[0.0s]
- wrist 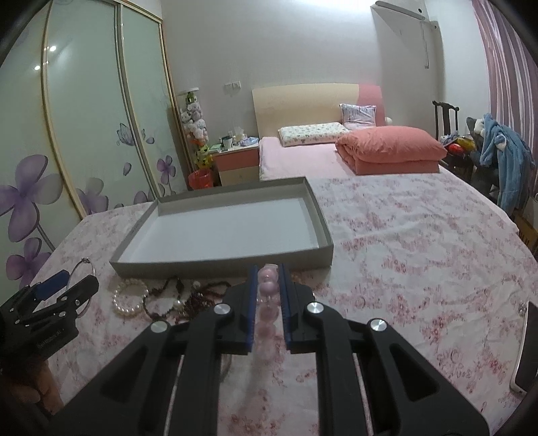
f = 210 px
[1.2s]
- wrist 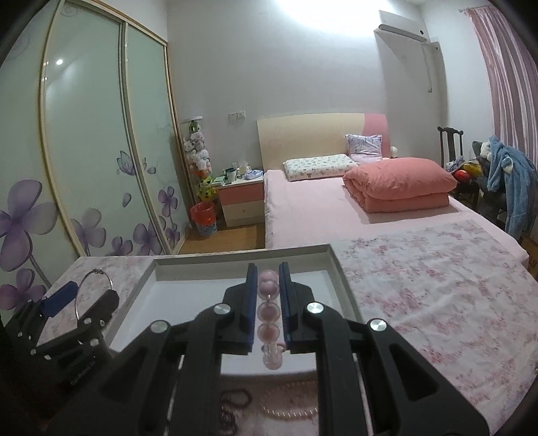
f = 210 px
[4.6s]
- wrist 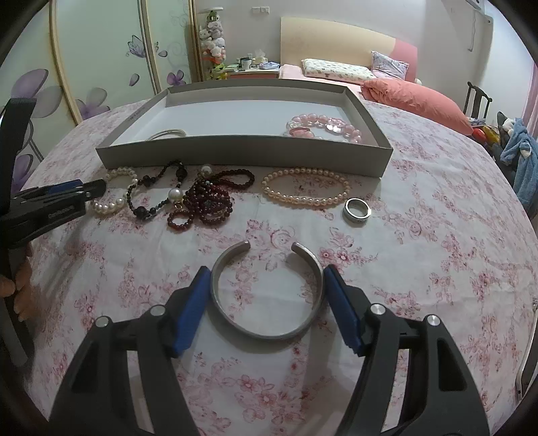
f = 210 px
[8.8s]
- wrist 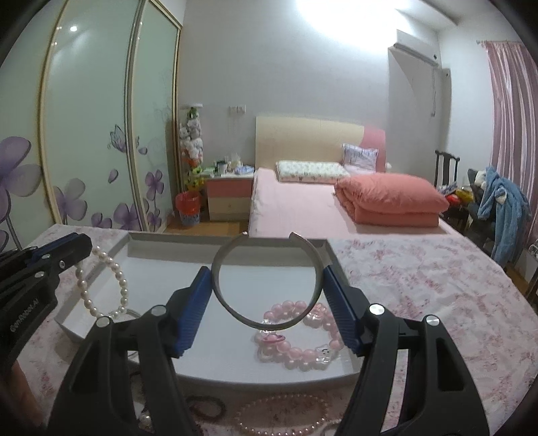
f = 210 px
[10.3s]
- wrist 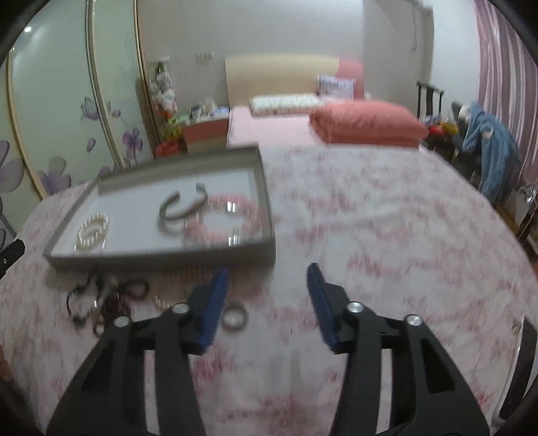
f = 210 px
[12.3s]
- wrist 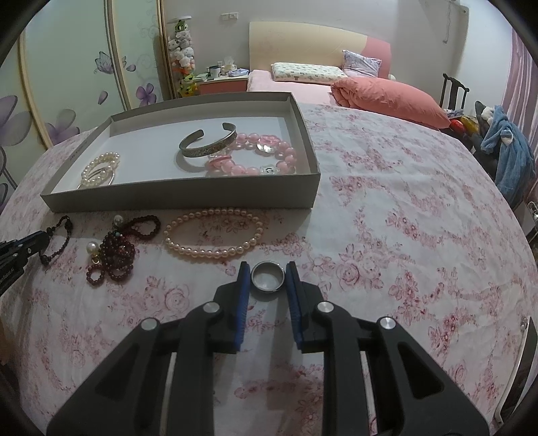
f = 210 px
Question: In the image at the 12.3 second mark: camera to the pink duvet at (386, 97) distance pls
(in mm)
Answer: The pink duvet at (386, 97) sits about 824 mm away.

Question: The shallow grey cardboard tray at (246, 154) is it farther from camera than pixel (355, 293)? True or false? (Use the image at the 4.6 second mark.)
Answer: true

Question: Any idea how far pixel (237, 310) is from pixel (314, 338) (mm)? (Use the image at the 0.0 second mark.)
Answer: Close to 33 mm.

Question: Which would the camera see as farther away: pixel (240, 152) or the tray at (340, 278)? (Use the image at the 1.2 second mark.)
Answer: Pixel (240, 152), I'd say.

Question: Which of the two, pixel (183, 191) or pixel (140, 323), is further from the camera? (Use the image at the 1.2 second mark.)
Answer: Pixel (183, 191), it's more distant.

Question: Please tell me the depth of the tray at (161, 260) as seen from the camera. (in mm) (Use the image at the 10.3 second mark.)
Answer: 161 mm, roughly.

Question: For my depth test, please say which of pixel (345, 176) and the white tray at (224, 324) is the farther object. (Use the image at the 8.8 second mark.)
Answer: Pixel (345, 176) lies farther out.

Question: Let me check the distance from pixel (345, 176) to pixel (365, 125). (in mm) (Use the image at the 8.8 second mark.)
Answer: 852 mm

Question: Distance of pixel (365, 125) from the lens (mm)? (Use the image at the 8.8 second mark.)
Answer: Looks like 1981 mm.

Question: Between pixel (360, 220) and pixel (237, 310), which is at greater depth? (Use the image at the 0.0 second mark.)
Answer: Pixel (360, 220) lies farther out.

